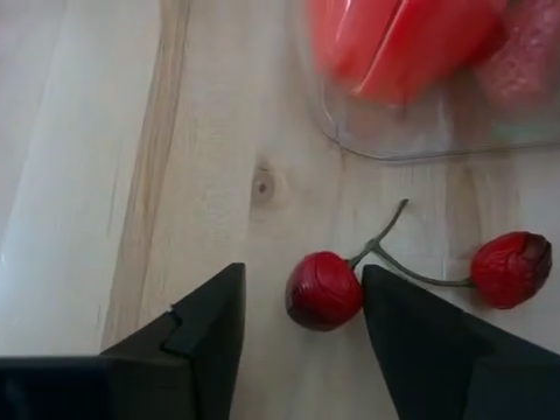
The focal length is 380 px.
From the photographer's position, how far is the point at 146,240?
129 mm

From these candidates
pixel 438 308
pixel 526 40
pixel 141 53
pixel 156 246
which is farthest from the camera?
pixel 141 53

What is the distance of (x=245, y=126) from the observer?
13.8cm

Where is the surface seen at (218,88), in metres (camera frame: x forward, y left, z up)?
(0.143, 0.023, 0.046)

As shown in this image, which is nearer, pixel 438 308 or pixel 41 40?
pixel 438 308

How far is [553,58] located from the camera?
10.6 cm

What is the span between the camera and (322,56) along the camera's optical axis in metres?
0.108

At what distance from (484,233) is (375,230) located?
34 millimetres

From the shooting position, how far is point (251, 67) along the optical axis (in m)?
0.144

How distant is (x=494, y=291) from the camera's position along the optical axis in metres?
0.106

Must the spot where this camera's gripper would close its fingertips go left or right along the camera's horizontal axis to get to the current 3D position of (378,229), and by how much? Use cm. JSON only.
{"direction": "right", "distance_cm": 2.5}

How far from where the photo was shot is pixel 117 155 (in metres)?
0.138

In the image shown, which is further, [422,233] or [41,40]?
[41,40]

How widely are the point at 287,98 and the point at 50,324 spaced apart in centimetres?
11.4

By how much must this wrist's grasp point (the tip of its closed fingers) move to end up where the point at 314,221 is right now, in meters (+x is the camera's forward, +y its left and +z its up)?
(0.017, -0.004, 0.016)

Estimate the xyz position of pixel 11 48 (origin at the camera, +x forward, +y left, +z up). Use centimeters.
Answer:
(15.5, 11.3, 6.8)

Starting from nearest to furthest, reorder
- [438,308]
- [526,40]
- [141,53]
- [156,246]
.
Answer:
[438,308] < [526,40] < [156,246] < [141,53]

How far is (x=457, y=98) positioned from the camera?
13.4cm

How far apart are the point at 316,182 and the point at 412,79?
0.044m

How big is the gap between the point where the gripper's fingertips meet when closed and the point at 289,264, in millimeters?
14

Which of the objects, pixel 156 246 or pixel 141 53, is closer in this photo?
pixel 156 246

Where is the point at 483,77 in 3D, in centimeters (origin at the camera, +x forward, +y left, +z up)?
(11.7, -6.2, 4.1)

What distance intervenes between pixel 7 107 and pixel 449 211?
0.171 meters

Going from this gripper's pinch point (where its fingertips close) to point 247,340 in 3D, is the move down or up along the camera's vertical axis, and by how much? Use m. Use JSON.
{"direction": "down", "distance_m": 0.021}

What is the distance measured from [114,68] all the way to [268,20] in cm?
6.4

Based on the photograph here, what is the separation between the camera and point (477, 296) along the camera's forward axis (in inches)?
4.57
